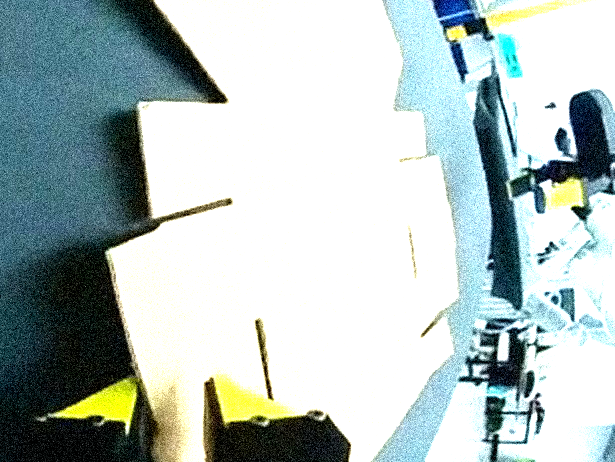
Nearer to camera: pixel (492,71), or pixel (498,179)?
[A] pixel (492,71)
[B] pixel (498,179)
B
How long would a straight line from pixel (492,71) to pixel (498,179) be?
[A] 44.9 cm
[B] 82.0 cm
B
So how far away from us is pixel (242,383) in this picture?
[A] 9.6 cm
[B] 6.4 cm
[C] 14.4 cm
C
